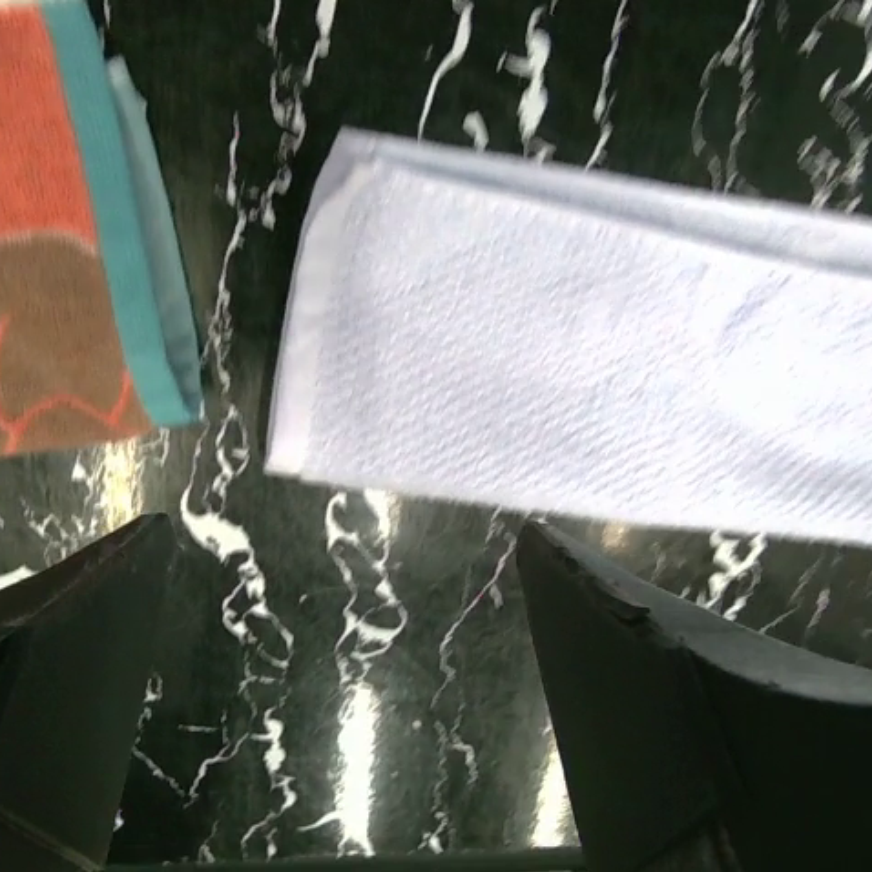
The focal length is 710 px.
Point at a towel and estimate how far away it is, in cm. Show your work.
Location: (520, 336)
Endpoints: (596, 516), (649, 183)
Size in the image = √((649 - 596)² + (516 - 183)²) = 337 px
Physical size ≈ 11.9 cm
Depth = focal length × physical size / size in the image = 710 × 11.9 / 337 = 25.1 cm
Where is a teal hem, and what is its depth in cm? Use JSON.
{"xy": [166, 405], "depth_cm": 22.5}
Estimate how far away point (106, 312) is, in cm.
21.4
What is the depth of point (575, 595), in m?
0.112
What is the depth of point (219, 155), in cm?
22.4
